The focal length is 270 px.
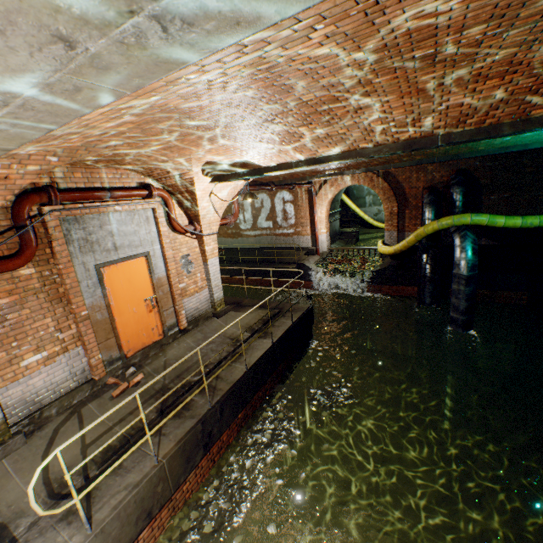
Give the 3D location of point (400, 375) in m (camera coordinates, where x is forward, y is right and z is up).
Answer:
(12.62, 6.01, -4.83)

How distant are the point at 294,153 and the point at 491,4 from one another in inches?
139

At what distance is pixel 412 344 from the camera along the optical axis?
509 inches

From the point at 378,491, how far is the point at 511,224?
9.65m

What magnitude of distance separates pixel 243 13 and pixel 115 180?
6.06m

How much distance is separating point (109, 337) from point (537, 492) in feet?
40.8

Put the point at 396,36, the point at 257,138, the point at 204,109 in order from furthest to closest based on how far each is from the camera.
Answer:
1. the point at 257,138
2. the point at 204,109
3. the point at 396,36

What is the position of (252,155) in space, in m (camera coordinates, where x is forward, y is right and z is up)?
(5.13, -0.36, 2.19)

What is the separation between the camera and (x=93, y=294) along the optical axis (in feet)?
17.6

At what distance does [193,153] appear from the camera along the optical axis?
16.4 ft

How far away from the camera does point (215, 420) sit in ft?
17.4

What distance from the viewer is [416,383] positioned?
39.8ft

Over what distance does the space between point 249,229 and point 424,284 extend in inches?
439

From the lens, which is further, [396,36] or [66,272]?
[66,272]

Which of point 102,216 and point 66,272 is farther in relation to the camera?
point 102,216

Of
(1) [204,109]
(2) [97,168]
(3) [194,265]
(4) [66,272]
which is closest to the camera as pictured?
(1) [204,109]

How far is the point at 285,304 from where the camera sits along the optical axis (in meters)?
9.95

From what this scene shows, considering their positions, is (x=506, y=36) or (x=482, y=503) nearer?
(x=506, y=36)

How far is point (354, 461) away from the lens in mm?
9125

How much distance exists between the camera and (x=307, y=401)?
31.6 ft

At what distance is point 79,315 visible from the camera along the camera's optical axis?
16.7ft

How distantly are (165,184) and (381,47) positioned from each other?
5690 mm

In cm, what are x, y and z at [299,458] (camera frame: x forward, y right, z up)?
(871, 91, -600)
